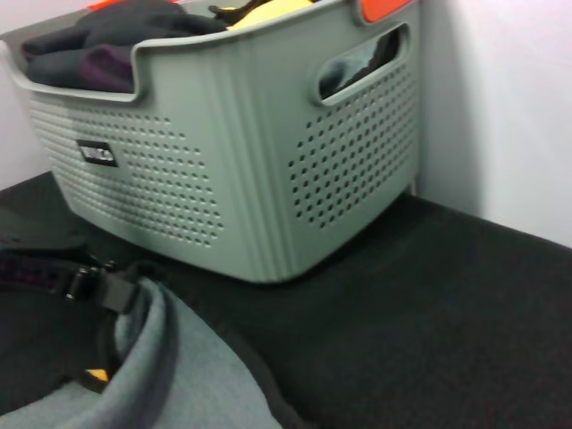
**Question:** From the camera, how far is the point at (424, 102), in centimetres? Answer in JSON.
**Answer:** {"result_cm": 50.3}

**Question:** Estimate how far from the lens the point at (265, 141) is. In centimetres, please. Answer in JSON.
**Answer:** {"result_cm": 33.5}

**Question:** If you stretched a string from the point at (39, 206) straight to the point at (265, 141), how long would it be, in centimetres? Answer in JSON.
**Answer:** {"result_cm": 38.3}

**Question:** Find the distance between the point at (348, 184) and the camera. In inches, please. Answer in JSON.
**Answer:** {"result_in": 16.0}

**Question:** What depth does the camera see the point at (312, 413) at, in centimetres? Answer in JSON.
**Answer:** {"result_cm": 29.8}

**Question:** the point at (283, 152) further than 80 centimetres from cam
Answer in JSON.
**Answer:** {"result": false}

